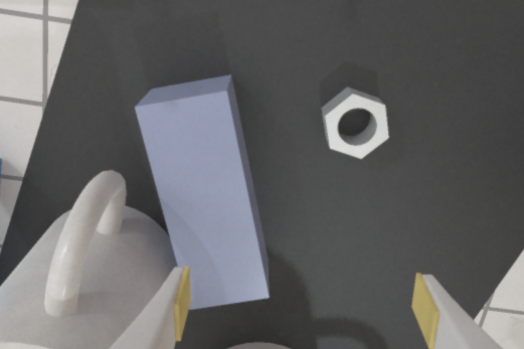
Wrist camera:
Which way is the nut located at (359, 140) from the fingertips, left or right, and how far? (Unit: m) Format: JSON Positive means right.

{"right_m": 0.029}

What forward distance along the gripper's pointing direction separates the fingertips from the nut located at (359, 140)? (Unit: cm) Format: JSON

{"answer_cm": 8.0}

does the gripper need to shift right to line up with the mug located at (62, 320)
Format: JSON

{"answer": false}

